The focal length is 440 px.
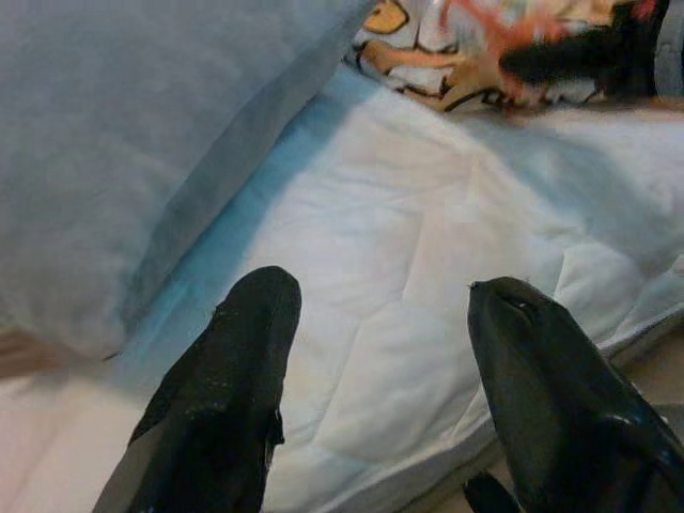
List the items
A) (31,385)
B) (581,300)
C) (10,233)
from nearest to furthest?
1. (10,233)
2. (31,385)
3. (581,300)

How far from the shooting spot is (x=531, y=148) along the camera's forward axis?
0.374 meters

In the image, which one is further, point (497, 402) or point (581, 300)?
point (581, 300)

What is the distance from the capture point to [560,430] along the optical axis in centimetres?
6.3

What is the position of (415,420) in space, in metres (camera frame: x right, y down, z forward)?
(0.047, 0.109, 0.292)

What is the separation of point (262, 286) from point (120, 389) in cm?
20.4

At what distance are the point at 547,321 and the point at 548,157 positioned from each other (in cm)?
33.9

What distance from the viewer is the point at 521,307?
3.26 inches

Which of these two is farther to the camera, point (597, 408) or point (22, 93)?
point (22, 93)

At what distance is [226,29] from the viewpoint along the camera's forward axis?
0.248m

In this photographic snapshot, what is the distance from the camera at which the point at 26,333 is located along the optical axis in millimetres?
185

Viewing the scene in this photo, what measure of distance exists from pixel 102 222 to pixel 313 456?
0.179m

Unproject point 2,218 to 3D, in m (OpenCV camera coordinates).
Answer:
(-0.132, -0.016, 0.166)

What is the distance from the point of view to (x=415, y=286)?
306 mm

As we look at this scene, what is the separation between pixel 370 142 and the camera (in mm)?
375

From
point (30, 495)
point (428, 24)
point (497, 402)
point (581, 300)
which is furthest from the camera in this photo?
point (428, 24)

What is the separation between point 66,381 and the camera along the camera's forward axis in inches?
9.78

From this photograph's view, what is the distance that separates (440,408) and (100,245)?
0.235m

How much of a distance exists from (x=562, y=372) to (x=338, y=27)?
0.322 metres

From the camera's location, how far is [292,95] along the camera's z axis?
316mm

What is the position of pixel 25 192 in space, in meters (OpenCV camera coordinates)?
(-0.126, -0.026, 0.169)

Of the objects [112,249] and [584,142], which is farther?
[584,142]

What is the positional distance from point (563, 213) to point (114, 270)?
324 millimetres
